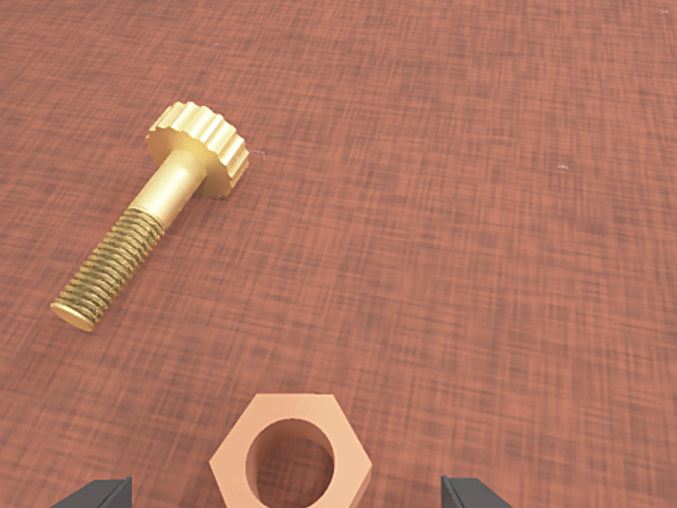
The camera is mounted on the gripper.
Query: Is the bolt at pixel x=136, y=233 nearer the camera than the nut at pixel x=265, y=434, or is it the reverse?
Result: The nut is closer.
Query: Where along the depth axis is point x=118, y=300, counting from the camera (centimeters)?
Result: About 20.0 centimeters.
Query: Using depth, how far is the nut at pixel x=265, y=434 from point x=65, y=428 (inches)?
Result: Around 2.7 inches.
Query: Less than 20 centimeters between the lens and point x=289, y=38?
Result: Nope
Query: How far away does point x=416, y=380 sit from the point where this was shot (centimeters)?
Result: The depth is 18.0 centimeters.
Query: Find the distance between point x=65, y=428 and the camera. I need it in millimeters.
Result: Looks like 174 millimeters.
